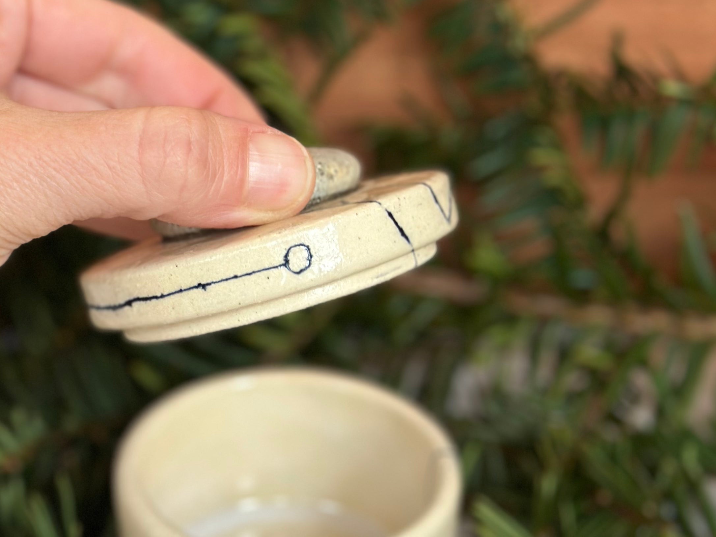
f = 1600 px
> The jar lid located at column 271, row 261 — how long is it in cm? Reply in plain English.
The overall length of the jar lid located at column 271, row 261 works out to 6.7 centimetres.
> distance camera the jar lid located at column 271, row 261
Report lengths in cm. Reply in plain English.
The jar lid located at column 271, row 261 appears at a camera distance of 27.8 centimetres.
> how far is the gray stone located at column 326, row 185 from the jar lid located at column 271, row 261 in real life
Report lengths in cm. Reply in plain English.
The distance from the jar lid located at column 271, row 261 to the gray stone located at column 326, row 185 is 3.4 centimetres.
